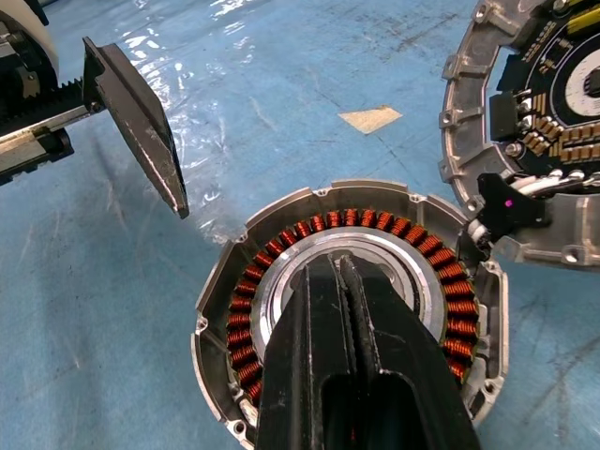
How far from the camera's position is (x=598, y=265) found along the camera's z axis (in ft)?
0.251

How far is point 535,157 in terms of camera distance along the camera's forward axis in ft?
0.313

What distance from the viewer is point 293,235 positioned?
12.7 cm

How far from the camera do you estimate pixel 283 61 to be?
0.880 feet

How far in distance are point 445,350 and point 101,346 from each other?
0.142m

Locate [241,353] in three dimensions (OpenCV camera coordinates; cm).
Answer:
(-1.5, 3.7, 10.7)

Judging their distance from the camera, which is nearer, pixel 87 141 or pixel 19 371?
pixel 19 371

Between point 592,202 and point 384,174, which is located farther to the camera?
point 384,174

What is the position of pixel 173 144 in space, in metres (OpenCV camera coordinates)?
(-0.037, -0.025, 0.114)

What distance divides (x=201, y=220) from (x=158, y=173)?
0.291 ft

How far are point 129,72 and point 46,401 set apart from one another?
137 mm

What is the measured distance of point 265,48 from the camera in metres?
0.287

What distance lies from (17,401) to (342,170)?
17.9cm

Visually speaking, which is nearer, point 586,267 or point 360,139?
point 586,267

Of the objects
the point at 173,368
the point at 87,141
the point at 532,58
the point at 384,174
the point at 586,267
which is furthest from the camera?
the point at 87,141

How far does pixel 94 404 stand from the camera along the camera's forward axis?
0.479 feet

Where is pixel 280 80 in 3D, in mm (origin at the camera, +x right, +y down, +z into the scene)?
(-10, -101, 253)

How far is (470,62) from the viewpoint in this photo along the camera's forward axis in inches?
4.40

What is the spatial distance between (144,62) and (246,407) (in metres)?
0.325

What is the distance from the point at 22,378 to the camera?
16.3 cm

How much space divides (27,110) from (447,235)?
15.1cm

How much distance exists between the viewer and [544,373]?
0.371 feet

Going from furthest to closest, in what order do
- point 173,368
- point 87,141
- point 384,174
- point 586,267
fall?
point 87,141
point 384,174
point 173,368
point 586,267
